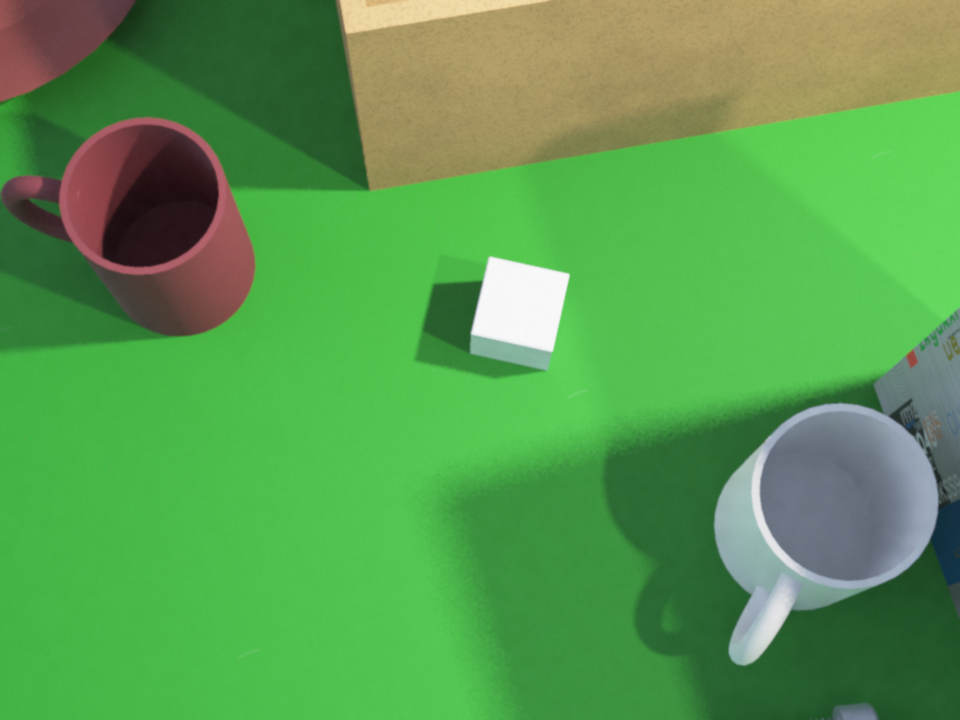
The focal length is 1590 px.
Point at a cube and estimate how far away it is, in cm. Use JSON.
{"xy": [518, 313], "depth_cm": 70.7}
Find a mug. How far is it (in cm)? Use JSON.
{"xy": [822, 515], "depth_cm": 72.0}
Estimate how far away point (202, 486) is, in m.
0.72
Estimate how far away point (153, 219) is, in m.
0.75
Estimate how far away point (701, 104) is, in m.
0.73
